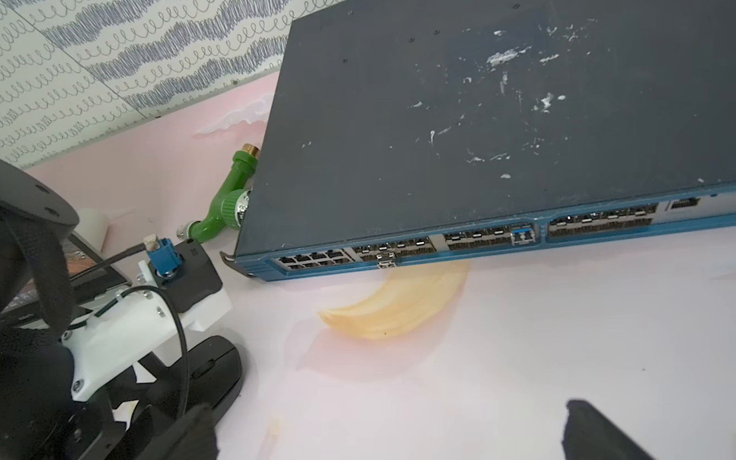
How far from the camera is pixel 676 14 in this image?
239 millimetres

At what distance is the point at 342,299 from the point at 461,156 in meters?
0.14

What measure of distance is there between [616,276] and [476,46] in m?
0.20

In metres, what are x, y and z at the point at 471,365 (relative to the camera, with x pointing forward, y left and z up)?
(0.243, -0.068, -0.082)

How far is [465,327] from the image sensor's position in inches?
10.02

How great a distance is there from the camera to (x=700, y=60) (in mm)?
219

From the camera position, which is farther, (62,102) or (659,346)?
(62,102)

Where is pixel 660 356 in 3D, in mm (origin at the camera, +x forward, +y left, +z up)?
(204, -166, -67)

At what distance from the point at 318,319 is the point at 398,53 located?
233 millimetres

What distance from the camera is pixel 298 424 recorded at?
0.27 metres

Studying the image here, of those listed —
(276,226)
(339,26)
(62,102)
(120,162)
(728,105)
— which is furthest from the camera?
(62,102)

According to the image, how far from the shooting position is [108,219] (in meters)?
0.49

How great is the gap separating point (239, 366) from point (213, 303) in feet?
0.25

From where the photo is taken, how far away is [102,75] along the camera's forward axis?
543mm

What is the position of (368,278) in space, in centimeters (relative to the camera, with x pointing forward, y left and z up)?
(30.1, -0.1, -3.6)

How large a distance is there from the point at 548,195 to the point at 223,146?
382 millimetres

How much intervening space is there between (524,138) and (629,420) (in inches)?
6.55

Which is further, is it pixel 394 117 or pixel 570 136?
pixel 394 117

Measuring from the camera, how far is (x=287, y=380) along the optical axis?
291mm

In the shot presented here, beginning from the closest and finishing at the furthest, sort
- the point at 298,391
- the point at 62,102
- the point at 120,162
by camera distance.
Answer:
the point at 298,391, the point at 120,162, the point at 62,102

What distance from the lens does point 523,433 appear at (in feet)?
0.71

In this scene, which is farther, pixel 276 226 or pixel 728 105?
pixel 276 226

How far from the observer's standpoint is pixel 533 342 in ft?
0.77
